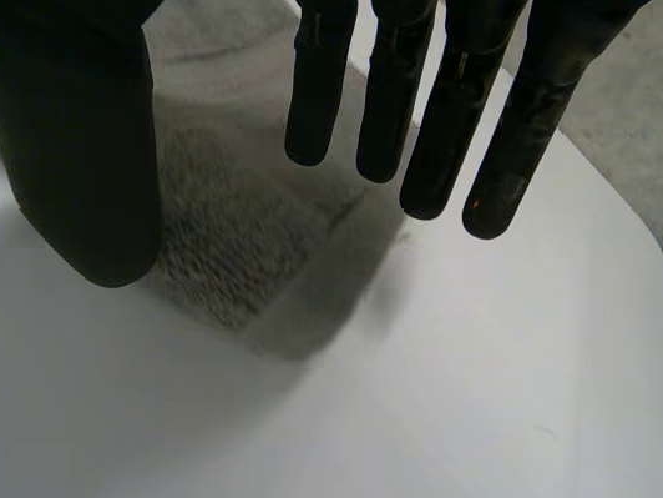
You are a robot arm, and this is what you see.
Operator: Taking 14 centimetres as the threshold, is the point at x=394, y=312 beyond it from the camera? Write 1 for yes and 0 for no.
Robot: 1
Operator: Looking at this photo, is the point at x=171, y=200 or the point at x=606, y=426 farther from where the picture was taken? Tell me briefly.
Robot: Looks like the point at x=606, y=426.
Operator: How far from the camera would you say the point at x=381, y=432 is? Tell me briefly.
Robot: 16.4 centimetres or so.
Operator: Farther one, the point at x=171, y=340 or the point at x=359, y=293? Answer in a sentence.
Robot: The point at x=359, y=293, it's more distant.
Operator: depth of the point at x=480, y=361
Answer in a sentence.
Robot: The depth is 22.1 centimetres.
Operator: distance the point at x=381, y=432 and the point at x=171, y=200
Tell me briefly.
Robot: About 10.5 centimetres, straight-line.
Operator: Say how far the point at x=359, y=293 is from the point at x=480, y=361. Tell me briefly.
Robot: Roughly 7.1 centimetres.
